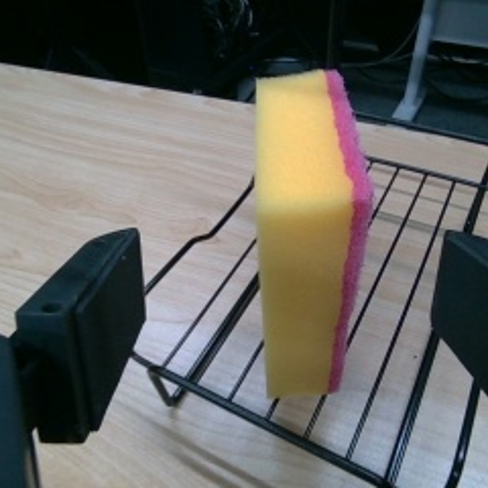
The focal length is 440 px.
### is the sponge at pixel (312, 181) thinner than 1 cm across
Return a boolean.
False

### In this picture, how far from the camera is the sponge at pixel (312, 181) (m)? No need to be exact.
0.11

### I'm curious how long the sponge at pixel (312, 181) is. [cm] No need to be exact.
12

